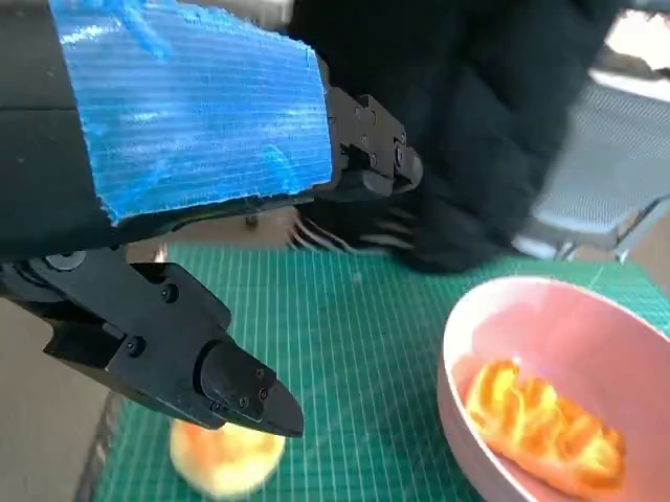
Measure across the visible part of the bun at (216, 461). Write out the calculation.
True span ~ 7.0 cm
Opposite edges: (170, 458), (278, 465)
Span in pixels = sqrt((278 - 170)**2 + (465 - 458)**2) = 108 px
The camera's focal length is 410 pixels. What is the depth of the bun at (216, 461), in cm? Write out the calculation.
Distance = focal length * true span / span in pixels = 410 * 7.0 / 108 = 26.6 cm
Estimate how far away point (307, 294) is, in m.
0.403
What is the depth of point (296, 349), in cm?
35.5
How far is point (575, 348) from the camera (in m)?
0.340
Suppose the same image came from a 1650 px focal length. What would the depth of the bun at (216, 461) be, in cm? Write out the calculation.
Distance = focal length * true span / span in pixels = 1650 * 7.0 / 108 = 106.9 cm
